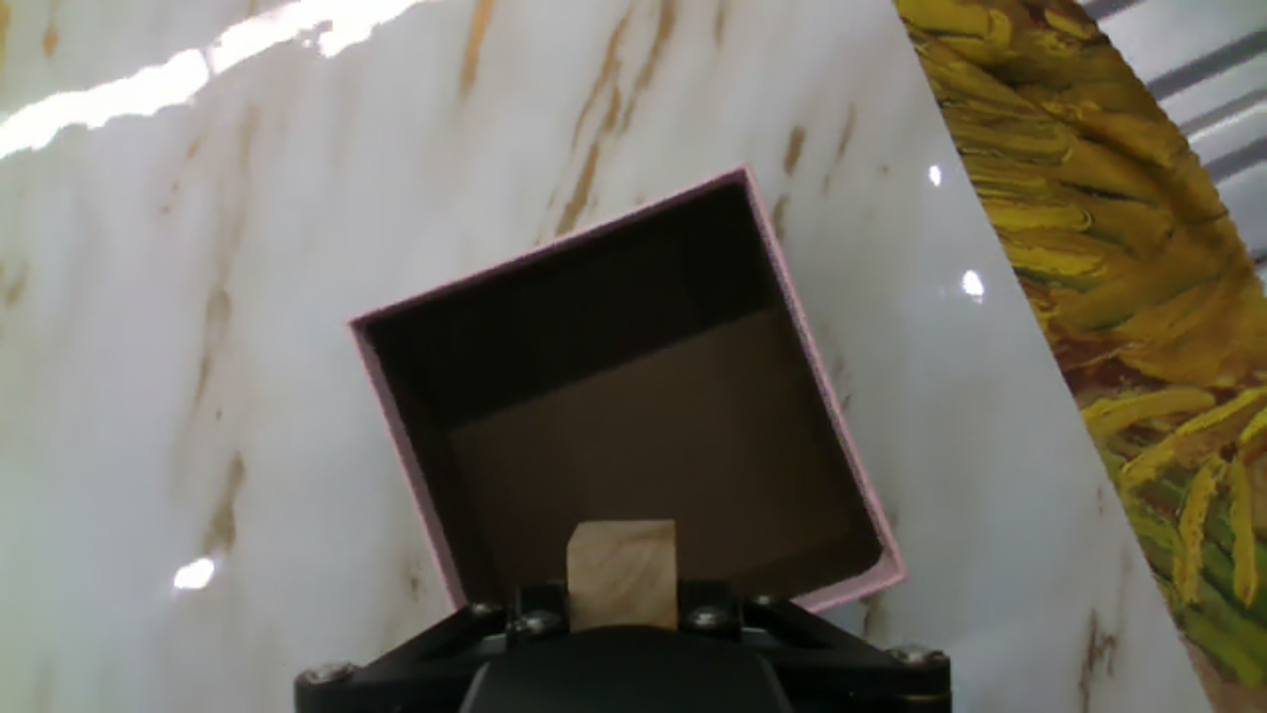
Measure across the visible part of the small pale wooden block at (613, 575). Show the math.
Real size ≈ 1.7 cm
Edges: (569, 576), (676, 574)
Apparent size = sqrt((676 - 569)^2 + (576 - 574)^2) = 107 px
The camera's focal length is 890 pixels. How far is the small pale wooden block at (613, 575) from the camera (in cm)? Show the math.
Depth = focal length * real size / apparent size = 890 * 1.7 / 107 = 14.1 cm
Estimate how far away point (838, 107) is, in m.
0.363
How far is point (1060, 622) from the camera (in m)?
0.359
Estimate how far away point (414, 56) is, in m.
0.366
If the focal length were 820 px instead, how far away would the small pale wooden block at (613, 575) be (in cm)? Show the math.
Depth = focal length * real size / apparent size = 820 * 1.7 / 107 = 13.0 cm
